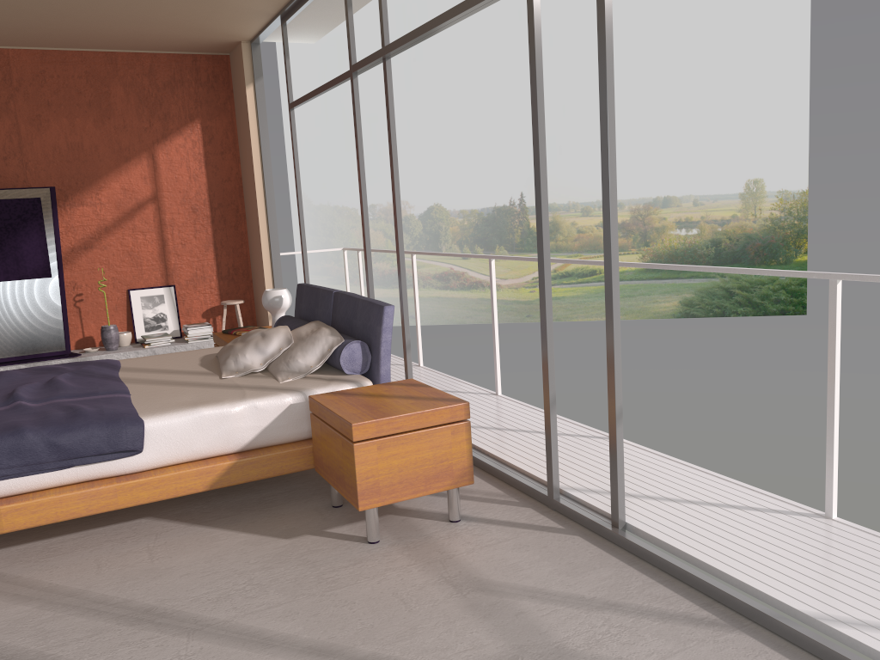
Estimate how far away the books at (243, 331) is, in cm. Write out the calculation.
Edges: (221, 333), (271, 326)
True size ≈ 39.1 cm
Size in the image = √((271 − 221)² + (333 − 326)²) = 50 px
Focal length ≈ 760 px
Distance from the camera = focal length × true size ÷ size in the image = 760 × 39.1 ÷ 50 = 594.3 cm
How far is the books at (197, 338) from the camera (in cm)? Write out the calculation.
Edges: (186, 340), (213, 337)
True size ≈ 27.3 cm
Size in the image = √((213 − 186)² + (340 − 337)²) = 27 px
Distance from the camera = focal length × true size ÷ size in the image = 760 × 27.3 ÷ 27 = 768.4 cm
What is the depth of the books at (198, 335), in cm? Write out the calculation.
Edges: (186, 337), (212, 333)
True size ≈ 27.1 cm
Size in the image = √((212 − 186)² + (337 − 333)²) = 26 px
Distance from the camera = focal length × true size ÷ size in the image = 760 × 27.1 ÷ 26 = 792.2 cm
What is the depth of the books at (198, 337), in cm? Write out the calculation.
Edges: (186, 339), (213, 336)
True size ≈ 27.0 cm
Size in the image = √((213 − 186)² + (339 − 336)²) = 27 px
Distance from the camera = focal length × true size ÷ size in the image = 760 × 27.0 ÷ 27 = 760.0 cm
